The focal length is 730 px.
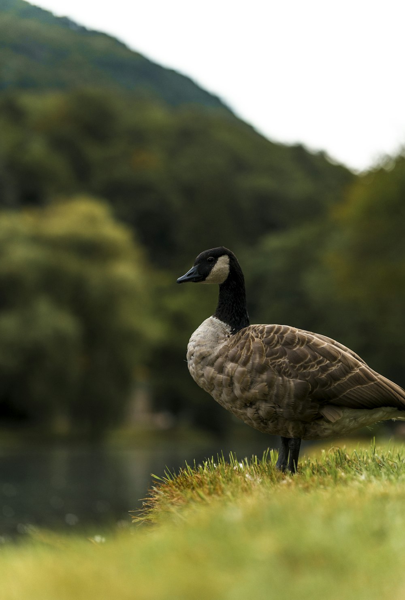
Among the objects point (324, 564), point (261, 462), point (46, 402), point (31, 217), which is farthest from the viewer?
point (31, 217)

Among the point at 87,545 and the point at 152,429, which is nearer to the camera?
the point at 87,545

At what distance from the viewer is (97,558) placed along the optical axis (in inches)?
209

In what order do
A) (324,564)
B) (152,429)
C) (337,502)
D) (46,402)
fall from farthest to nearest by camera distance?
1. (152,429)
2. (46,402)
3. (337,502)
4. (324,564)

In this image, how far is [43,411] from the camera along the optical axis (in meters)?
50.8

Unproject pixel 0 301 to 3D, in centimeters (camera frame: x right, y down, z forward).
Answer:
(-1359, 11, 4906)

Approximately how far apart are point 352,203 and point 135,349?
19.1m

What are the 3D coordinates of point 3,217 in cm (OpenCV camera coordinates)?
(-1452, -602, 5306)

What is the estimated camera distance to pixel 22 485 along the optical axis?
3231 centimetres

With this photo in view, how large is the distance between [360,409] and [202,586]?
4.12 meters

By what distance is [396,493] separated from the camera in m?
6.11

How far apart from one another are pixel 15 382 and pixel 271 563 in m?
45.5

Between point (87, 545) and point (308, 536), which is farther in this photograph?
point (87, 545)

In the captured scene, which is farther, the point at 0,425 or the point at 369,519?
the point at 0,425

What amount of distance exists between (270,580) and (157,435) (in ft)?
231

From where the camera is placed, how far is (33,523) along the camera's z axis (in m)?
23.2

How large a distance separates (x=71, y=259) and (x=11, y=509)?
1153 inches

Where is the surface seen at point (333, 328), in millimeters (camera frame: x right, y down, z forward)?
(11400, 2502, 63406)

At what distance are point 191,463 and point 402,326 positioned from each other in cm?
1887

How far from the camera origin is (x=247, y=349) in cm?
813

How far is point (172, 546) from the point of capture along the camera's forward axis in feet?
16.8

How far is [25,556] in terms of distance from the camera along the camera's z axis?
19.7ft

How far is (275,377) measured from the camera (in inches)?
309
